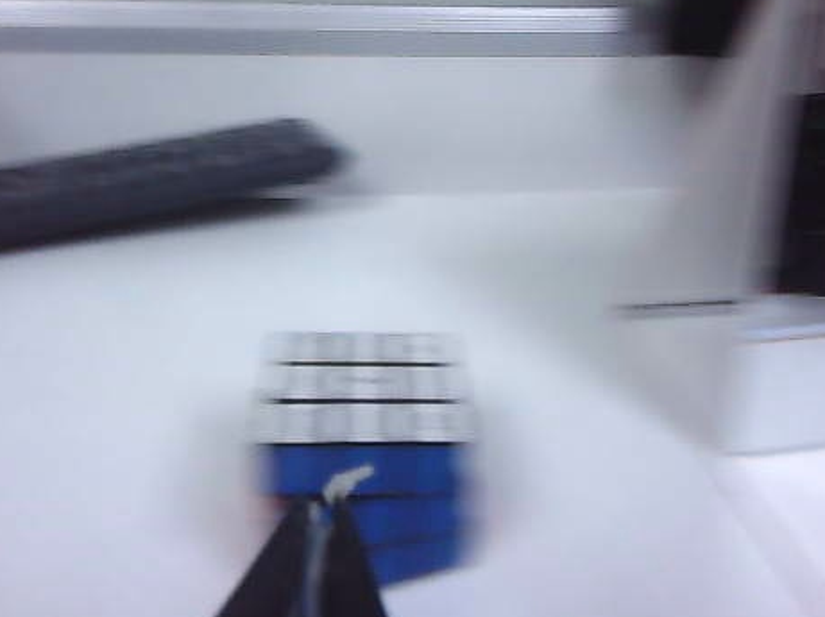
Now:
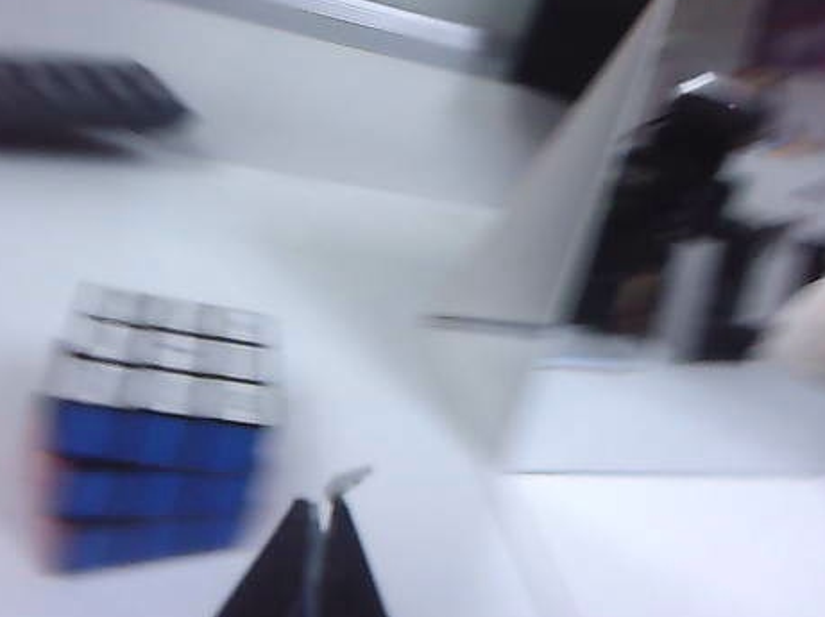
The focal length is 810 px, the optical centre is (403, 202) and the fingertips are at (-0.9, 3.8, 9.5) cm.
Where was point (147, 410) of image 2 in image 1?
[345, 442]
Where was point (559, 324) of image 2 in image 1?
[756, 293]
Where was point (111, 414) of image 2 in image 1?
[314, 450]
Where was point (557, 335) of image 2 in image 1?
[758, 305]
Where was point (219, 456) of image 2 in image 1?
[421, 478]
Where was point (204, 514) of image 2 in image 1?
[420, 536]
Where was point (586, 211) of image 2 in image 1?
[757, 169]
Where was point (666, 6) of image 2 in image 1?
out of view
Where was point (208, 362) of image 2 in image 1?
[395, 388]
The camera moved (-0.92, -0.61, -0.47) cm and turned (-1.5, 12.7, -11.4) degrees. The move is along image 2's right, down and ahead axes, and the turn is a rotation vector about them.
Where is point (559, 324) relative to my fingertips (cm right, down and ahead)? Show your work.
Same point in image 1: (756, 293)
Lens distortion: small
With the camera's turn undone = (756, 293) rotated by (1.5, -12.7, 11.4) degrees = (538, 313)
Disparity in x = 538 - 559 = -21 px
Pixels from centre = 538 - 403 = 135 px
Depth = (focal length × move right - pixels from centre × move ahead) / disparity = (810 × (-0.92) - 135 × (-0.47)) / (-21) = (-745.2 - (-63.45)) / (-21) = -681.75 / (-21) = 32.5 cm
Right of the camera = (x - centre x) × depth / focal length = (559 - 403) × 32.5 / 810 = 6.3 cm
Down from the camera = (y - centre y) × depth / focal length = (324 - 202) × 32.5 / 810 = 4.9 cm
From the fingertips = (right, down, depth) - fingertips = (6.3, 4.9, 32.5) - (-0.9, 3.8, 9.5) = (7.2, 1.1, 23.0) cm
Between the fingers? no
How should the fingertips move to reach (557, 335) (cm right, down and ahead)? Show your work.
Same point in image 1: (758, 305)
Lens distortion: small, but the parallax is too slight for a reliable depth
Estimated depth ≈ 32.1 cm
Right of the camera = (x - centre x) × depth / focal length = (557 - 403) × 32.1 / 810 = 6.1 cm
Down from the camera = (y - centre y) × depth / focal length = (335 - 202) × 32.1 / 810 = 5.3 cm
From the fingertips = (right, down, depth) - fingertips = (6.1, 5.3, 32.1) - (-0.9, 3.8, 9.5) = (7.0, 1.5, 22.6) cm
Between the fingers? no
